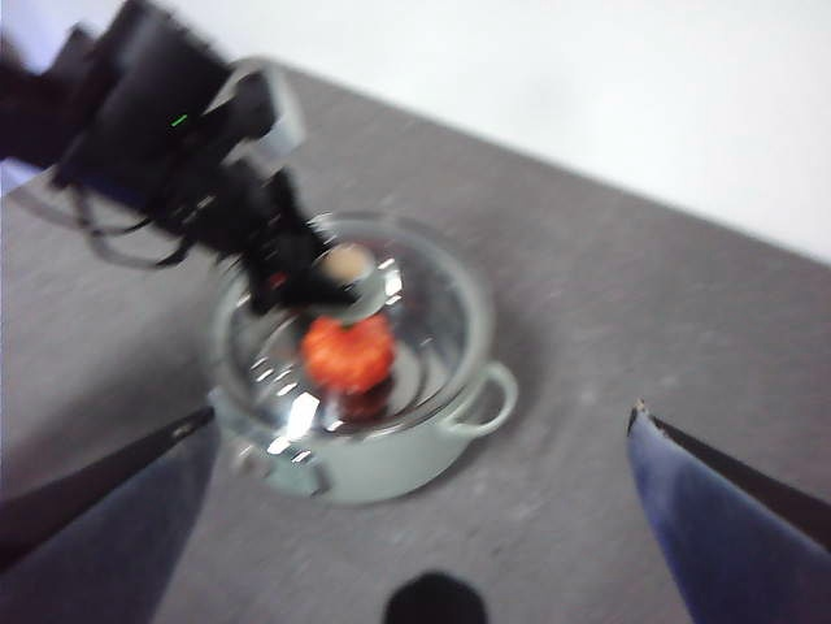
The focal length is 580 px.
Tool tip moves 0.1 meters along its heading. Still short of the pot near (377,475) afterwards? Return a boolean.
true

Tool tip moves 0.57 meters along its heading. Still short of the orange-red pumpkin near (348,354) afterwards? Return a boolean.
false

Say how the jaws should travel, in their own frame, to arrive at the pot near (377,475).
The fingertips will meet the pot near (377,475) after a gripper-frame move of 3.7 centimeters left, 21.3 centimeters down and 26.5 centimeters forward.

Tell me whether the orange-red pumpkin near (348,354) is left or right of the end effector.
To bring the tool in line with the orange-red pumpkin near (348,354), nudge it left.

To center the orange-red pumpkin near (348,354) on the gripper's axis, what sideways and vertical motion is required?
To line the gripper up with the orange-red pumpkin near (348,354) in its own frame, it should move 6.6 centimeters left and 14.5 centimeters down.

